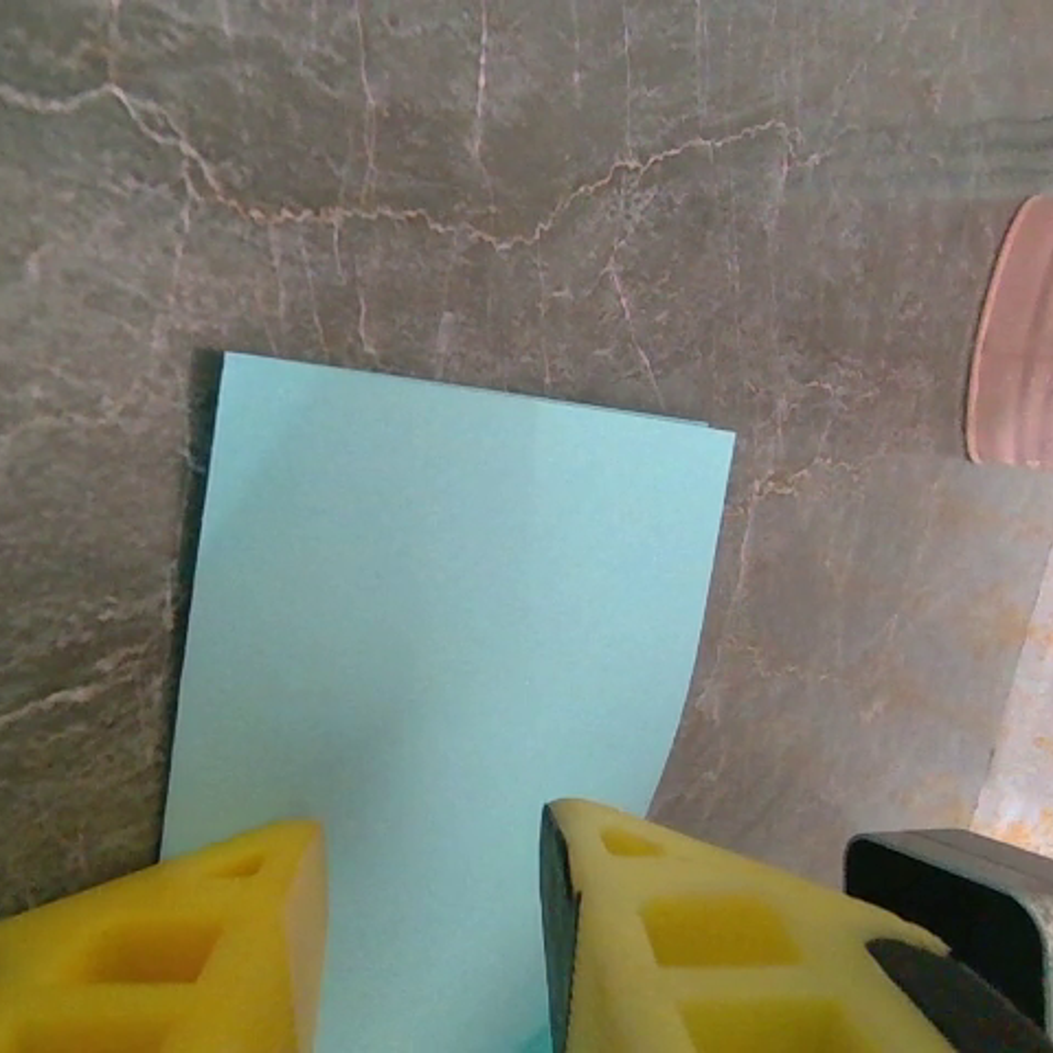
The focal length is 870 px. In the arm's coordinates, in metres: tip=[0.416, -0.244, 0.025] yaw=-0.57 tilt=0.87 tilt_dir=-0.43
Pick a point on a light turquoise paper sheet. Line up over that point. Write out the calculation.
Light turquoise paper sheet: pixel (450, 580)
Going straight down, the gripper lands at: (374, 808)
Offset right in the image ≈ 0.013 m
Offset up in the image ≈ 0.025 m
Image right, in the arm's axes = (cos(yaw), sin(yaw)) = (cos(-0.57), sin(-0.57)) = (0.842, -0.540)
Image up, in the arm's axes = (-sin(yaw), cos(yaw)) = (0.540, 0.842)
Move = offset right · image right + offset up · image up = 0.013 · (0.842, -0.540) + 0.025 · (0.540, 0.842) = (0.024, 0.014) m
Target = tip + move = (0.416, -0.244) + (0.024, 0.014) = (0.440, -0.230) m
Length of the move = √(0.024² + 0.014²) = 0.028 m
Lined up before moving (within 0.02 m)? 0.028 ≥ 0.02, so no
